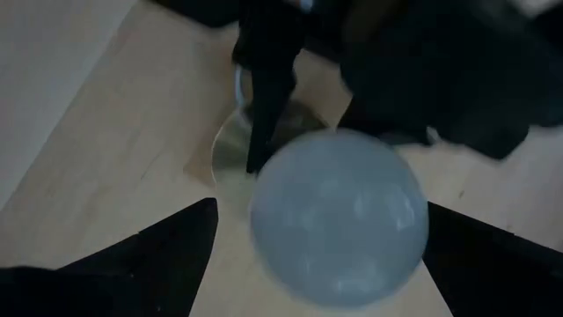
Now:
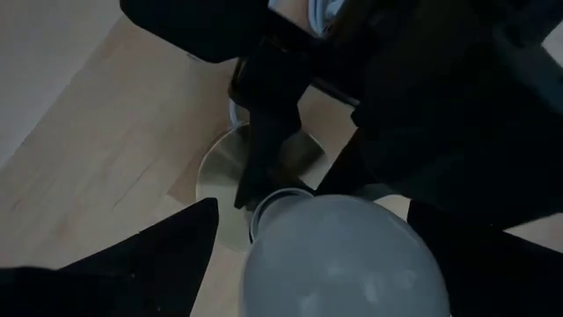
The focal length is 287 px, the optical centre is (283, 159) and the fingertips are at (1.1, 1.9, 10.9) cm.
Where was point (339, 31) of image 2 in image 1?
out of view
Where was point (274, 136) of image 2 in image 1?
[275, 96]
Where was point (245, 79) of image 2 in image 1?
[248, 43]
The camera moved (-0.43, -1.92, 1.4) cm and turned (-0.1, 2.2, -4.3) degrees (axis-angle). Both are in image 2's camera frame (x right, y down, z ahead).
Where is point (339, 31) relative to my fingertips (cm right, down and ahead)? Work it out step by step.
In image 1: out of view, so can't triangulate
Estimated depth ≈ 10.4 cm
Right of the camera = (x − centre x) × depth ÷ focal length = (339 − 283) × 10.4 ÷ 287 = 2.0 cm
Down from the camera = (y − centre y) × depth ÷ focal length = (31 − 159) × 10.4 ÷ 287 = -4.6 cm
From the fingertips = (right, down, depth) − fingertips = (2.0, -4.6, 10.4) − (1.1, 1.9, 10.9) = (0.9, -6.5, -0.5) cm
Would closing now pinch that exact spot? no
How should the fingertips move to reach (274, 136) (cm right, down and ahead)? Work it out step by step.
In image 1: (275, 96)
Lens distortion: small
Without the rotation = (275, 96) rotated by (0.1, -2.2, 4.3) degrees = (269, 95)
Disparity in y = 95 − 136 = -41 px
Pixels from centre = 95 − 159 = -64 px
Depth = (focal length × move down − pixels from centre × move ahead) ÷ disparity = (287 × (-1.92) − (-64) × 1.4) ÷ (-41) = (-551.04 − (-89.6)) ÷ (-41) = -461.44 ÷ (-41) = 11.3 cm
Right of the camera = (x − centre x) × depth ÷ focal length = (274 − 283) × 11.3 ÷ 287 = -0.4 cm
Down from the camera = (y − centre y) × depth ÷ focal length = (136 − 159) × 11.3 ÷ 287 = -0.9 cm
From the fingertips = (right, down, depth) − fingertips = (-0.4, -0.9, 11.3) − (1.1, 1.9, 10.9) = (-1.5, -2.8, 0.4) cm
Would closing now pinch that exact spot? no
